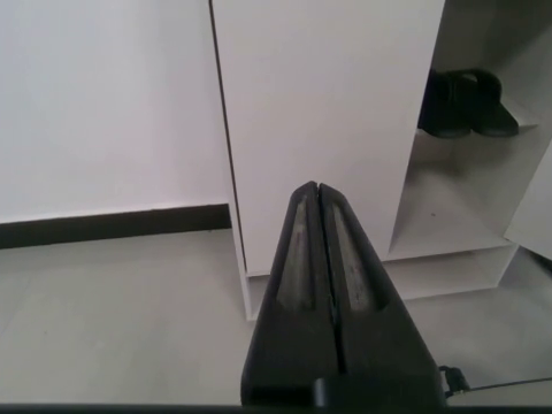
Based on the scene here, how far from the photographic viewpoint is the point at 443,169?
0.625 metres

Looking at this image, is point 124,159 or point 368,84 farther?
point 124,159

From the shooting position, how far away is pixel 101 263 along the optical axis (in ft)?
2.037

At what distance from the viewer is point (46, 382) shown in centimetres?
46.8

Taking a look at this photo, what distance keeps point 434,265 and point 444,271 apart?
0.061ft

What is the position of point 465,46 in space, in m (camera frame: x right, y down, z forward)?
(0.265, -0.224, 0.516)

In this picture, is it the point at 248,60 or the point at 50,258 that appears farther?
the point at 50,258

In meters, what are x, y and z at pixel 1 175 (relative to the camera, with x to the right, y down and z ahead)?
(-0.416, -0.048, 0.579)

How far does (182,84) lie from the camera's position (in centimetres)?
52.7

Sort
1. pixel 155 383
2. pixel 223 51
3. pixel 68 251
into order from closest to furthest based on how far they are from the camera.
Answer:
pixel 223 51 → pixel 155 383 → pixel 68 251

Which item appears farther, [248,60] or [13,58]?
[13,58]

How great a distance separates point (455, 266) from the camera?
583 mm

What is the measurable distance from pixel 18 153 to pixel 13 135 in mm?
30

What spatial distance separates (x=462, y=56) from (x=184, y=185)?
1.536ft

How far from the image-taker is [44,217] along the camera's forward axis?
0.635 m

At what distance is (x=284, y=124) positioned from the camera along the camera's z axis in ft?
1.111

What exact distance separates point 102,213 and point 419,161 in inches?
21.60

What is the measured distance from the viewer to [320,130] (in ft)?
1.141

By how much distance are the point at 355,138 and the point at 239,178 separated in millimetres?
119

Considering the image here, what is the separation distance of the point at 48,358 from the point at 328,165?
440mm

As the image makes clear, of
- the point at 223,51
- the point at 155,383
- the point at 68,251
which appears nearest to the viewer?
the point at 223,51

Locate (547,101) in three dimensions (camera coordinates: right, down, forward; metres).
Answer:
(0.301, -0.116, 0.404)

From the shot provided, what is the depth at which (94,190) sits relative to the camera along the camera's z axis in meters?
0.617
